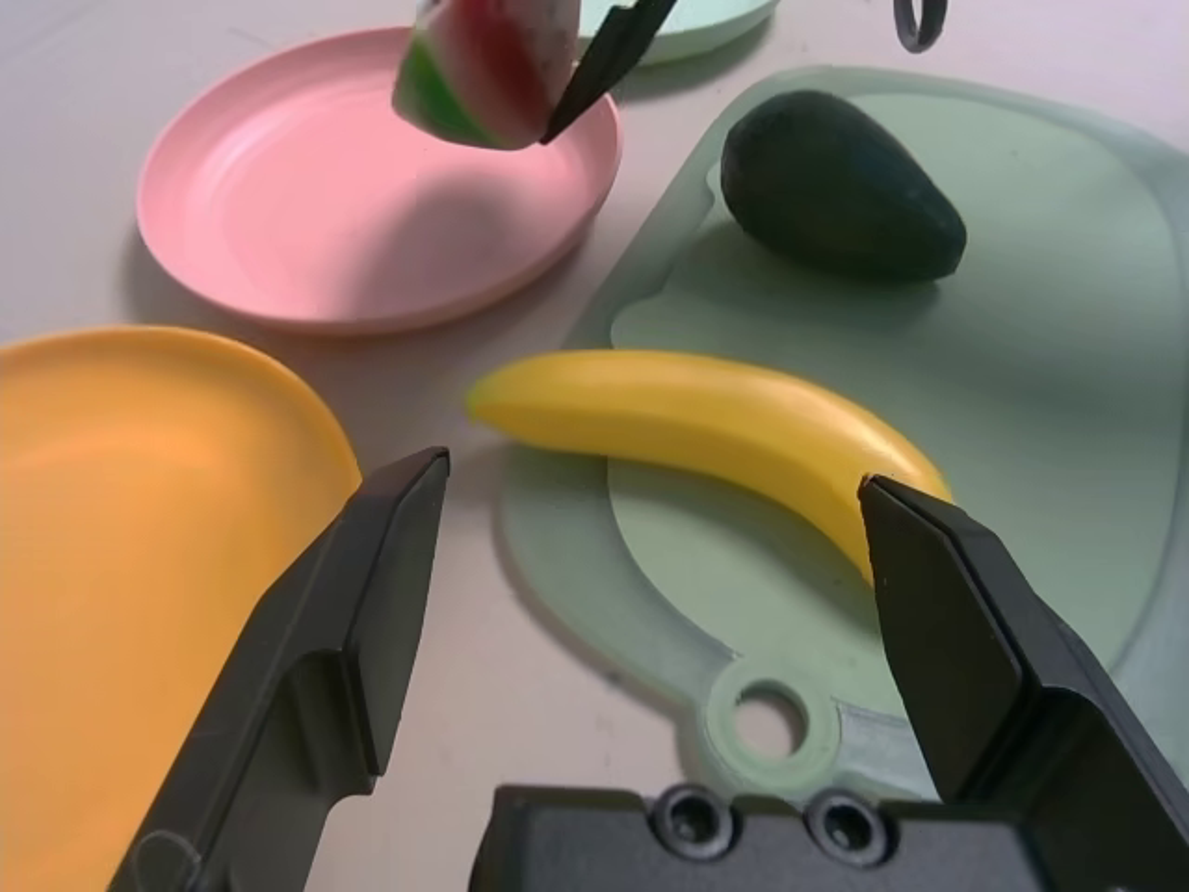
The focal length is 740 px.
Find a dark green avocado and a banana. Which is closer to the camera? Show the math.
Dark green avocado: at (823, 186), depth ≈ 25.3 cm
Banana: at (762, 428), depth ≈ 20.4 cm
Compare the depths: 20.4 < 25.3
Closer to the camera: banana
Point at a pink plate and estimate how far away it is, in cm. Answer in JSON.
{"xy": [294, 203], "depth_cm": 31.3}
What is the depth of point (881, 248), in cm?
26.1
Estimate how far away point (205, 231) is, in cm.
30.1
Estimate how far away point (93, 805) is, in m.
0.183
